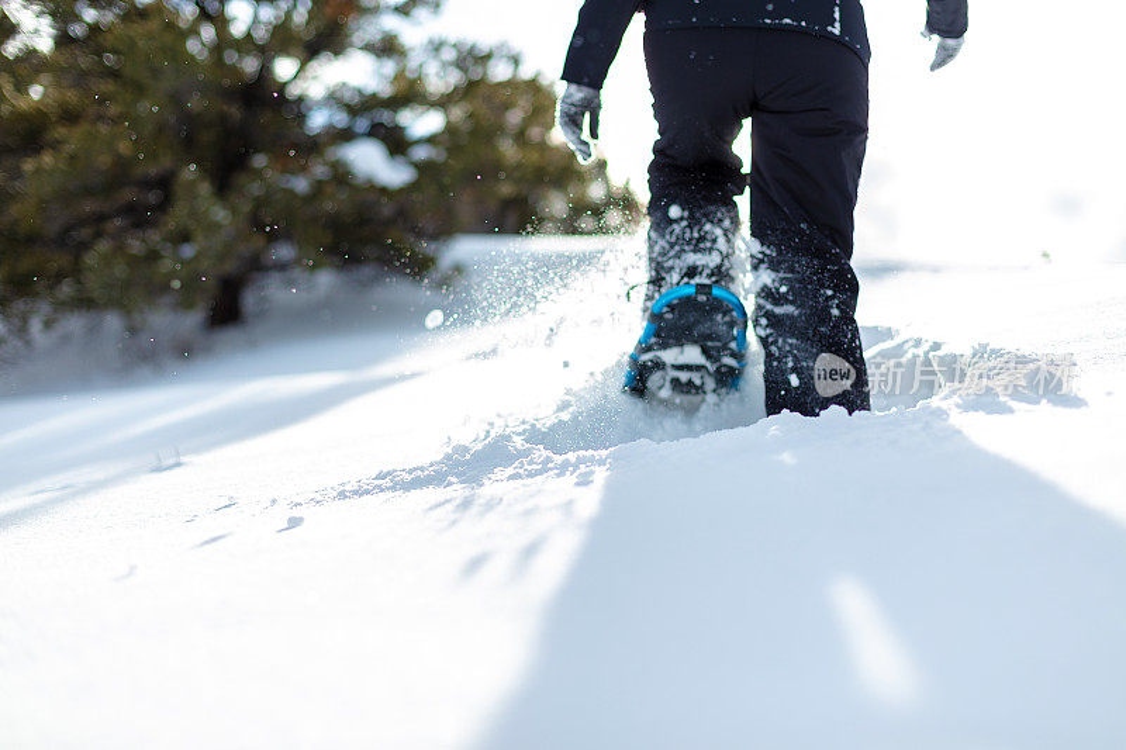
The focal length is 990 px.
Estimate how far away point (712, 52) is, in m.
1.861
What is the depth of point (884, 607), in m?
1.025
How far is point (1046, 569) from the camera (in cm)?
104.2
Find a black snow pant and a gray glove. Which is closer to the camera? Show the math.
Black snow pant: at (783, 194), depth ≈ 181.8 cm
Gray glove: at (577, 116), depth ≈ 204.4 cm
Depths: 181.8 < 204.4
Answer: black snow pant
